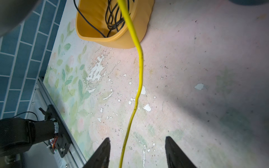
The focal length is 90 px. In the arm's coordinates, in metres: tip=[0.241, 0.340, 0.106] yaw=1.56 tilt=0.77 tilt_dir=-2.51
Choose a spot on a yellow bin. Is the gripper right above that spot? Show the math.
Yellow bin: at (116, 40)
Where the gripper would land: (161, 123)
Offset right in the picture: about -0.053 m
Offset up in the picture: about 0.133 m
Picture right, in the arm's axes = (cos(yaw), sin(yaw)) = (cos(1.56), sin(1.56)) = (0.011, 1.000)
Picture up, in the arm's axes = (-sin(yaw), cos(yaw)) = (-1.000, 0.011)
Move = offset right * picture right + offset up * picture up = -0.053 * (0.011, 1.000) + 0.133 * (-1.000, 0.011) = (-0.134, -0.052) m
Target = tip + move = (0.241, 0.340) + (-0.134, -0.052) = (0.107, 0.288) m
Distance to move = sqrt((-0.134)^2 + (-0.052)^2) = 0.144 m
Lined up (within 0.02 m)? 0.144 >= 0.02, so no
